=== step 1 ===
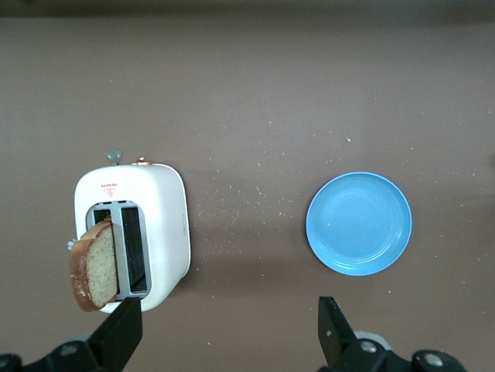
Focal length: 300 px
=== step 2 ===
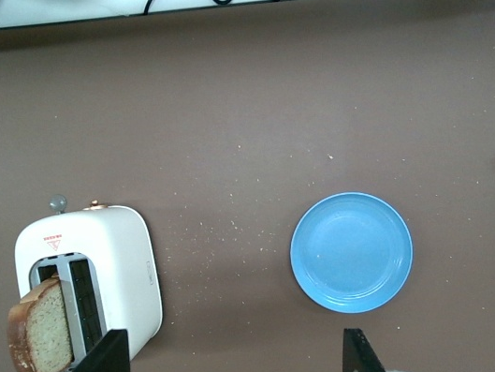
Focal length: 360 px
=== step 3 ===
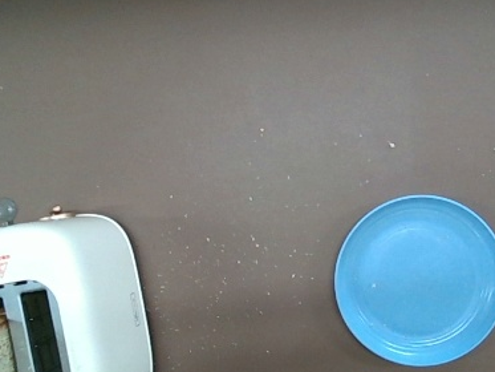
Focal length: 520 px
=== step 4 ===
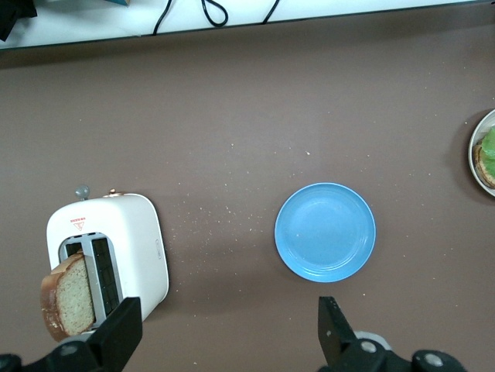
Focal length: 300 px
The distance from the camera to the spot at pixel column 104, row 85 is 615 millimetres.
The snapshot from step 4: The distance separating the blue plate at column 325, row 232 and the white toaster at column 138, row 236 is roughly 354 millimetres.
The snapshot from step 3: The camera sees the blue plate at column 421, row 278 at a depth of 585 millimetres.
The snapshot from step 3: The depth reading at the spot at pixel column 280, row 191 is 613 millimetres.
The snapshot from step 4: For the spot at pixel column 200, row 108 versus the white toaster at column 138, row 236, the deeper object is the spot at pixel column 200, row 108.
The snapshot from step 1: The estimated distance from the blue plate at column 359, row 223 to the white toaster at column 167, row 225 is 361 millimetres.
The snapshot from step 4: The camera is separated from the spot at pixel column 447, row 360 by 93 millimetres.
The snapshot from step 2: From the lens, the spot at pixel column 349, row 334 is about 135 millimetres away.
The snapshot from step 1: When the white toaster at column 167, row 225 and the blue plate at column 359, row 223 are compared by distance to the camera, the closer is the white toaster.
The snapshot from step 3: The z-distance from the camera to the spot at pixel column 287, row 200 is 612 millimetres.
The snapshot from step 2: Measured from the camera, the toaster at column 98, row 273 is 462 millimetres away.
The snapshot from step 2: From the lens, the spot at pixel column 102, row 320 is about 461 millimetres away.
